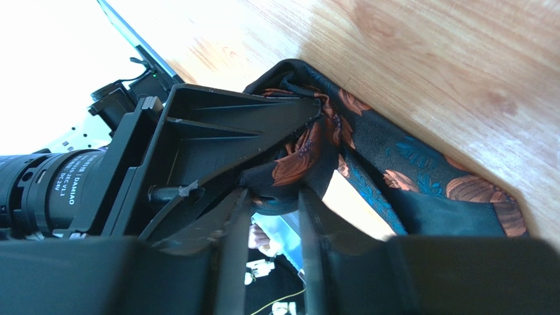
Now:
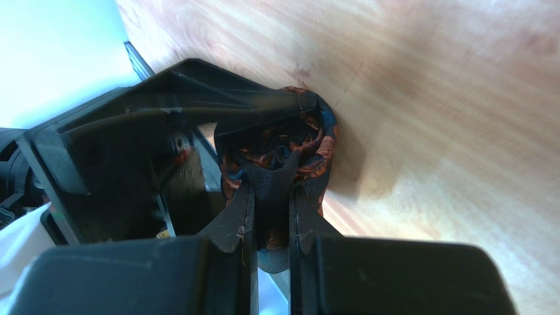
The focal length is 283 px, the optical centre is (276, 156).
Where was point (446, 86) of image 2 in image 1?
[423, 114]
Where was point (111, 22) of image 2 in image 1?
out of view
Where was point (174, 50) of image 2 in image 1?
[153, 15]
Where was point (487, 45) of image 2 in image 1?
[457, 92]
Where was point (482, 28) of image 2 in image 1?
[453, 77]
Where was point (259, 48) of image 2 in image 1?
[244, 38]
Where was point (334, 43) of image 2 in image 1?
[319, 53]
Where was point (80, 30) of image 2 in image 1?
out of view
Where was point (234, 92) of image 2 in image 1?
[228, 105]
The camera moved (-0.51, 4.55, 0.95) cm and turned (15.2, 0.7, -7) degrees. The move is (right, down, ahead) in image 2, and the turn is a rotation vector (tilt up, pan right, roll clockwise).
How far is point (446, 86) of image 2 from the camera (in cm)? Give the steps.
In image 1: (423, 114)
Lens distortion: small
Without the rotation = (423, 114) rotated by (-15.2, -0.7, 7) degrees = (419, 207)
Shift in y = 207 − 86 = 121 px
Pixels from centre = 207 − 156 = 51 px
Depth = (focal length × move down − pixels from centre × move ahead) ÷ shift = (283 × 4.55 − 51 × 0.95) ÷ 121 = (1287.65 − 48.45) ÷ 121 = 1239.2 ÷ 121 = 10.2 cm
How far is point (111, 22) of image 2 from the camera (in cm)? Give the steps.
In image 1: out of view, so can't triangulate
Depth ≈ 65.5 cm
